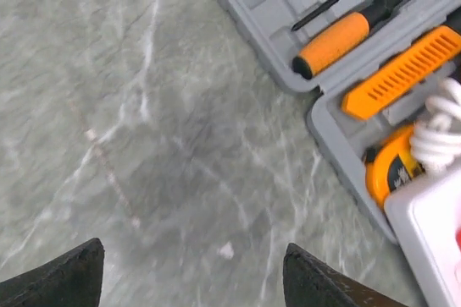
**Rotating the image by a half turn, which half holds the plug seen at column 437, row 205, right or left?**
left

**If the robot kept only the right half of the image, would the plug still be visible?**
yes

